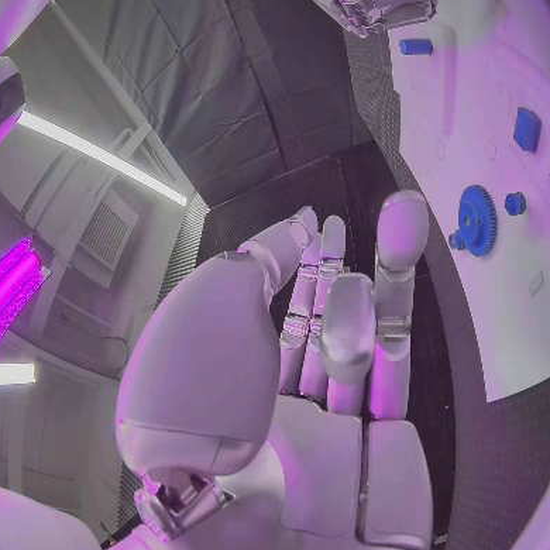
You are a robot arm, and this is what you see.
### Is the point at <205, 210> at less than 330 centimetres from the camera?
Yes.

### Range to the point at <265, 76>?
About 85.8 centimetres.

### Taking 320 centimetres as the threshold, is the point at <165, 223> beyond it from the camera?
No.

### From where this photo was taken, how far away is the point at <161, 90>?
About 80.7 centimetres.

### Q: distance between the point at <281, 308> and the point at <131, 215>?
About 165.6 centimetres.

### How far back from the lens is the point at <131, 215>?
About 149.0 centimetres.

